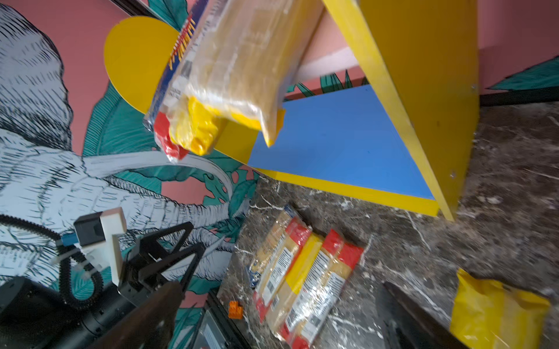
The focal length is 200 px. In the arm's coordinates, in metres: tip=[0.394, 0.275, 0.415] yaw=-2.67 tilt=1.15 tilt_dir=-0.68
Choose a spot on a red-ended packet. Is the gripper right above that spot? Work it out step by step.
Red-ended packet: pixel (297, 231)
Spot straight below the gripper: (426, 299)
Error right in the picture ≈ -0.242 m
Error up in the picture ≈ 0.147 m
Picture right, in the arm's axes = (cos(yaw), sin(yaw)) = (cos(-2.67), sin(-2.67)) = (-0.891, -0.454)
Picture up, in the arm's axes = (-sin(yaw), cos(yaw)) = (0.454, -0.891)
Move = error right · picture right + error up · picture up = -0.242 · (-0.891, -0.454) + 0.147 · (0.454, -0.891) = (0.282, -0.021) m
Goal = tip + move = (0.394, 0.275) + (0.282, -0.021) = (0.676, 0.254) m
Length of the move = √(0.282² + (-0.021)²) = 0.283 m
Lined up (within 0.02 m)? 0.283 ≥ 0.02, so no
